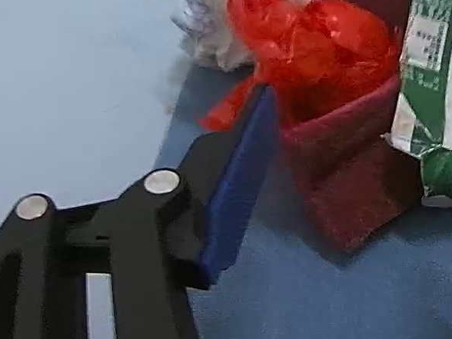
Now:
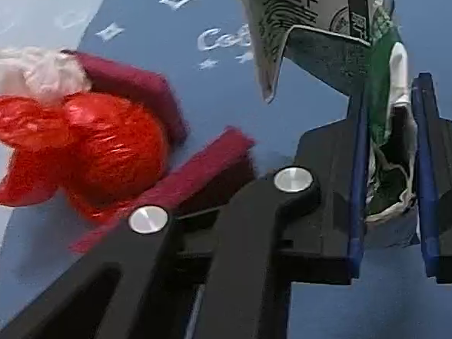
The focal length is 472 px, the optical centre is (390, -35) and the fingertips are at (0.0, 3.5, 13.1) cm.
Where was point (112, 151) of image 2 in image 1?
[370, 84]
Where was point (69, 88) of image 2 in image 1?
out of view
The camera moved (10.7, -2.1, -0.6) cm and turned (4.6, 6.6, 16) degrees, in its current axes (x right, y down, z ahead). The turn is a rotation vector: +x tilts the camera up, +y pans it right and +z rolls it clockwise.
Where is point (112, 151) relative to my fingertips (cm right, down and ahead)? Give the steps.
Same point in image 1: (370, 84)
Lens distortion: too large to triangulate
Estimated depth: about 16.5 cm
Right of the camera: about -11.9 cm
Down from the camera: about 8.0 cm
From the fingertips = (right, down, depth) - fingertips = (-11.9, 8.0, 16.5) - (0.0, 3.5, 13.1) = (-11.9, 4.5, 3.4) cm
Between the fingers? no
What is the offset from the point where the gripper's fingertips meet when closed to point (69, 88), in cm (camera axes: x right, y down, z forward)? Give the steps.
Same point in image 1: out of view, so can't triangulate
Estimated depth: about 17.9 cm
Right of the camera: about -15.1 cm
Down from the camera: about 5.8 cm
From the fingertips = (right, down, depth) - fingertips = (-15.1, 5.8, 17.9) - (0.0, 3.5, 13.1) = (-15.1, 2.3, 4.8) cm
Between the fingers? no
